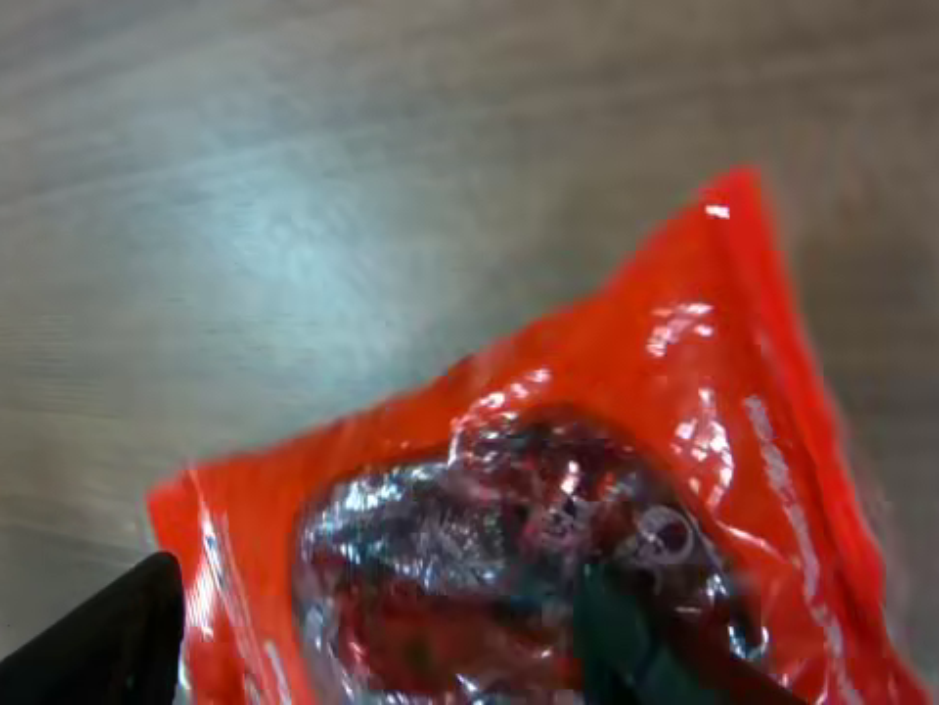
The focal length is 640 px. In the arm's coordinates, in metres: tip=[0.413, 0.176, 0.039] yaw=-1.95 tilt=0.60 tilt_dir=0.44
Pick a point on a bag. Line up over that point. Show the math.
Bag: at (542, 490)
Going straight down, the gripper lands at: (445, 533)
Error right in the picture ~ 0.018 m
Error up in the picture ~ 0.011 m
Picture right, in the arm's axes = (cos(yaw), sin(yaw)) = (cos(-1.95), sin(-1.95)) = (-0.370, -0.929)
Picture up, in the arm's axes = (-sin(yaw), cos(yaw)) = (0.929, -0.370)
Move = error right * picture right + error up * picture up = 0.018 * (-0.370, -0.929) + 0.011 * (0.929, -0.370) = (0.004, -0.021) m
Goal = tip + move = (0.413, 0.176) + (0.004, -0.021) = (0.417, 0.155) m
Distance to move = sqrt(0.004**2 + (-0.021)**2) = 0.021 m
Lined up to begin with (within 0.02 m)? 0.021 >= 0.02, so no
